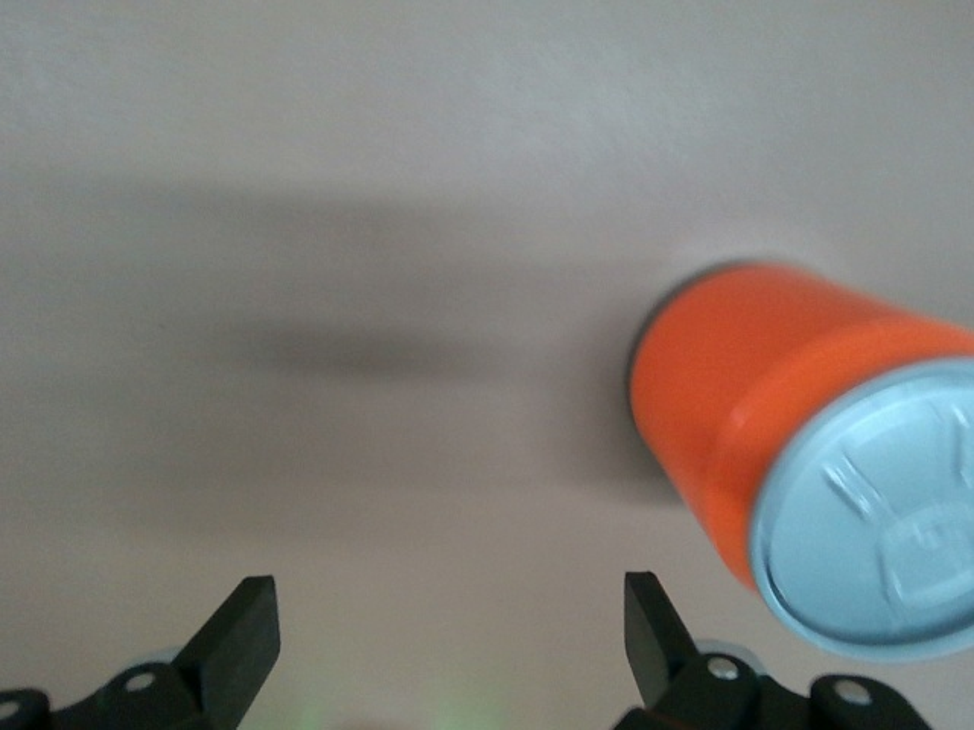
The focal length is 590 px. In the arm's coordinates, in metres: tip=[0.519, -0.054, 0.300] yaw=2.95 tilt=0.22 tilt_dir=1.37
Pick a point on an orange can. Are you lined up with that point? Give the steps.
Orange can: pixel (766, 364)
Spot straight below the gripper: (473, 316)
Gap right in the picture ≈ 0.152 m
Gap up in the picture ≈ 0.012 m, after correcting for the viewing angle (in raw pixels, the point is below the landing spot)
Picture right, in the arm's axes = (cos(yaw), sin(yaw)) = (cos(2.95), sin(2.95)) = (-0.982, 0.190)
Picture up, in the arm's axes = (-sin(yaw), cos(yaw)) = (-0.190, -0.982)
Move = gap right × picture right + gap up × picture up = 0.152 × (-0.982, 0.190) + 0.012 × (-0.190, -0.982) = (-0.152, 0.017) m
Target = tip + move = (0.519, -0.054) + (-0.152, 0.017) = (0.367, -0.037) m
Length of the move = √((-0.152)² + 0.017²) = 0.153 m
Lined up (within 0.02 m)? 0.153 ≥ 0.02, so no
